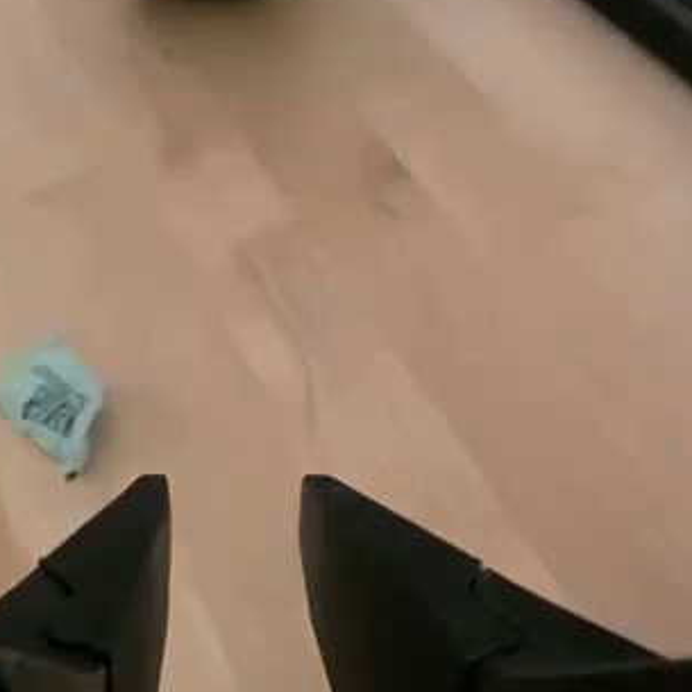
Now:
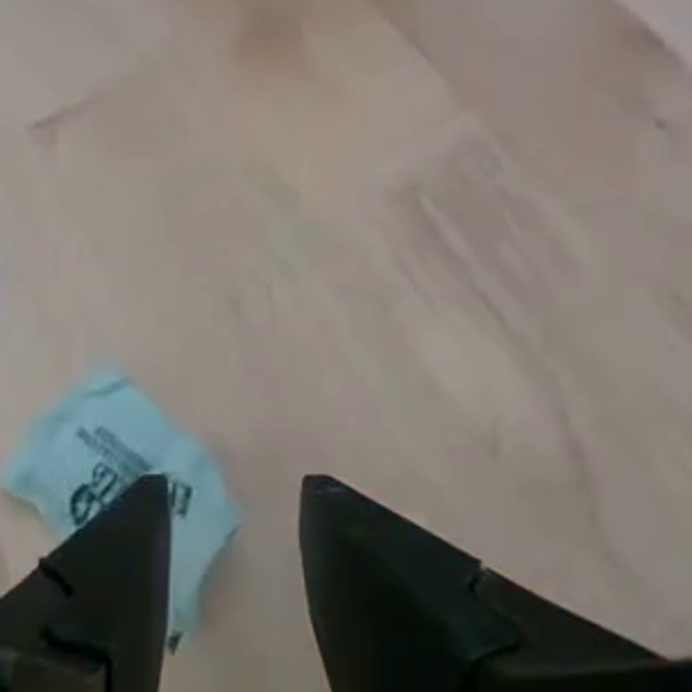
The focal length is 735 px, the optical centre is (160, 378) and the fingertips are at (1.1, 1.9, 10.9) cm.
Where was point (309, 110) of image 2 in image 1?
[195, 198]
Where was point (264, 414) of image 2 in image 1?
[143, 367]
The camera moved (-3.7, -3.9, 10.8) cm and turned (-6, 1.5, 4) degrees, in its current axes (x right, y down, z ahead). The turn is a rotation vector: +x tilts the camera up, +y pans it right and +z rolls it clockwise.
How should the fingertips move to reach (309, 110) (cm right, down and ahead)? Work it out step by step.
In image 1: (195, 198)
Lens distortion: small
Corrected for the turn = (195, 198) rotated by (6, -1.5, -4) degrees = (161, 113)
Shift in x = 161 - 309 = -148 px
Pixels from centre = 161 - 160 = 1 px
Depth = (focal length × move right - pixels from centre × move ahead) / shift = (735 × (-3.7) - 1 × 10.8) / (-148) = (-2719.5 - 10.8) / (-148) = -2730.3 / (-148) = 18.4 cm
Right of the camera = (x - centre x) × depth / focal length = (309 - 160) × 18.4 / 735 = 3.7 cm
Down from the camera = (y - centre y) × depth / focal length = (110 - 378) × 18.4 / 735 = -6.7 cm
Offset = (right, down, depth) - fingertips = (3.7, -6.7, 18.4) - (1.1, 1.9, 10.9) = (2.6, -8.6, 7.5) cm
If I closed now, would that point be between the fingertips? no
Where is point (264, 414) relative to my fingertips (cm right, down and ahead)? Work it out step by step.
In image 1: (143, 367)
Lens distortion: small
Corrected for the turn = (143, 367) rotated by (6, -1.5, -4) degrees = (120, 292)
Shift in x = 120 - 264 = -144 px
Pixels from centre = 120 - 160 = -40 px
Depth = (focal length × move right - pixels from centre × move ahead) / shift = (735 × (-3.7) - (-40) × 10.8) / (-144) = (-2719.5 - (-432)) / (-144) = -2287.5 / (-144) = 15.9 cm
Right of the camera = (x - centre x) × depth / focal length = (264 - 160) × 15.9 / 735 = 2.2 cm
Down from the camera = (y - centre y) × depth / focal length = (414 - 378) × 15.9 / 735 = 0.8 cm
Offset = (right, down, depth) - fingertips = (2.2, 0.8, 15.9) - (1.1, 1.9, 10.9) = (1.1, -1.1, 5.0) cm
If I closed now, would that point be between the fingertips? no
